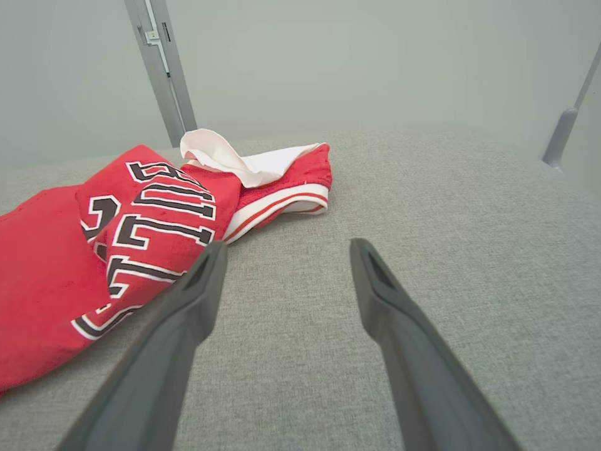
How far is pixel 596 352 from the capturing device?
18.1 centimetres

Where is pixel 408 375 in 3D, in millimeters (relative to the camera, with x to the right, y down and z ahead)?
(23, 32, 68)

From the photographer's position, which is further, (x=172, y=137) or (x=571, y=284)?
(x=172, y=137)

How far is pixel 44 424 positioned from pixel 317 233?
0.690 ft

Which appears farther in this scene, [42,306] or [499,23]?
[499,23]

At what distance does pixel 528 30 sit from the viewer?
27.05 inches

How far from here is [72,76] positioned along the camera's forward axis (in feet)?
2.043

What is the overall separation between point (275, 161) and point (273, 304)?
13.3cm

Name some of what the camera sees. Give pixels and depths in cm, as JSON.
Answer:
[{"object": "garment", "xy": [20, 282], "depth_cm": 20.3}]

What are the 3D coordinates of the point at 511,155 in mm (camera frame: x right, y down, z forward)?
(245, -81, 373)

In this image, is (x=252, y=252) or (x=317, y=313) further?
(x=252, y=252)

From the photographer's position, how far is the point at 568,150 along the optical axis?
2.863 feet

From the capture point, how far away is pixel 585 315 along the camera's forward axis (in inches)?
7.84

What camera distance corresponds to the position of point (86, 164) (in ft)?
1.324

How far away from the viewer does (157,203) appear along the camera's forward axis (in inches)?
8.16

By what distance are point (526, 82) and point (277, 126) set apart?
0.601 m

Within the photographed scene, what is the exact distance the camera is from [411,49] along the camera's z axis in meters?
0.687

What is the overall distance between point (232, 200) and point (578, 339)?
23.8 cm
